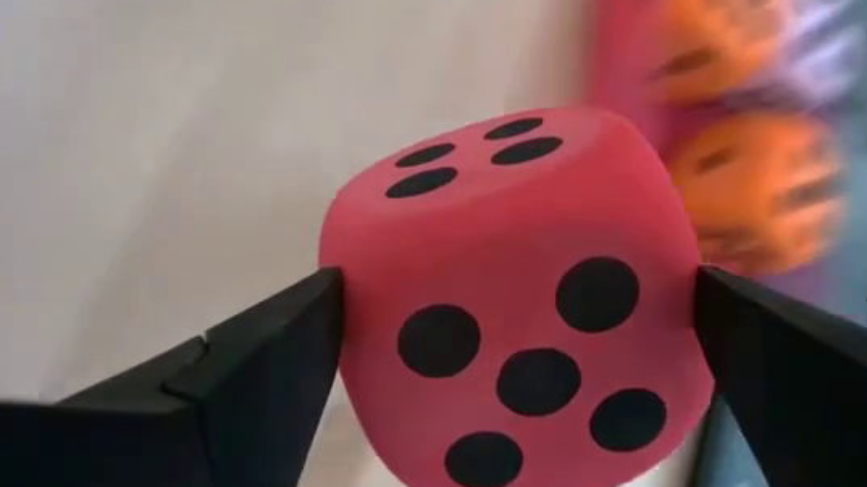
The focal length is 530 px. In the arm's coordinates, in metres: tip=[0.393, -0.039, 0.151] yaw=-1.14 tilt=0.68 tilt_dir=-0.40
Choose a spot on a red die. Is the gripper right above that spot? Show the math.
Red die: pixel (517, 302)
Where the gripper would land: (526, 290)
Gap right in the picture: about -0.006 m
Gap up in the picture: about -0.002 m
Picture right, in the arm's axes = (cos(yaw), sin(yaw)) = (cos(-1.14), sin(-1.14)) = (0.418, -0.909)
Picture up, in the arm's axes = (-sin(yaw), cos(yaw)) = (0.909, 0.418)
Move = gap right * picture right + gap up * picture up = -0.006 * (0.418, -0.909) + (-0.002) * (0.909, 0.418) = (-0.004, 0.005) m
Target = tip + move = (0.393, -0.039) + (-0.004, 0.005) = (0.389, -0.034) m
Length of the move = sqrt((-0.004)^2 + 0.005^2) = 0.006 m
Lined up (within 0.02 m)? 0.006 < 0.02, so yes
